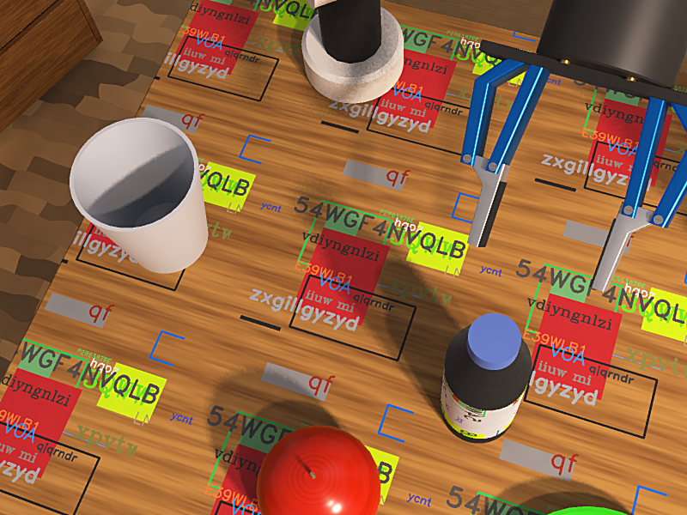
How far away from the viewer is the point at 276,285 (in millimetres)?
720

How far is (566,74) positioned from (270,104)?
0.352 m

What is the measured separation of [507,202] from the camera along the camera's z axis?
73.6 centimetres

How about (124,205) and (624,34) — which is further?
(124,205)

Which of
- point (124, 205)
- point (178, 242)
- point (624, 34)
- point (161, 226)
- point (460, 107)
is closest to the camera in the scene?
point (624, 34)

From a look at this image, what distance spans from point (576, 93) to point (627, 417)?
269 mm

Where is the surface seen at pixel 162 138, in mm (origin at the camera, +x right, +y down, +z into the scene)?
(-130, -85, 679)

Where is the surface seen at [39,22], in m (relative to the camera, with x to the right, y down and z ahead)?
(-0.543, -0.420, 1.690)

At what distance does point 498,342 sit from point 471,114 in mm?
129

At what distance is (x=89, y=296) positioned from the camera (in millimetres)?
726

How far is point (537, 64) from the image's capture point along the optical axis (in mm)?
487

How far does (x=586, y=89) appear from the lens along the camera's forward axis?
773 millimetres

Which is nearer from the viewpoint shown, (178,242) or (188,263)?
(178,242)

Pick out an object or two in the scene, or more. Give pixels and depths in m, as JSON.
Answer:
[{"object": "bottle", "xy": [484, 378], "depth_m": 0.552}, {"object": "cup", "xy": [143, 191], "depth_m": 0.731}]

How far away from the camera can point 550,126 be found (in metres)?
0.761

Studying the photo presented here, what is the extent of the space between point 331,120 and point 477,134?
0.288 metres

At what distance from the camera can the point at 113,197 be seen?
0.708 metres

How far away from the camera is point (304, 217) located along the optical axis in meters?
0.742
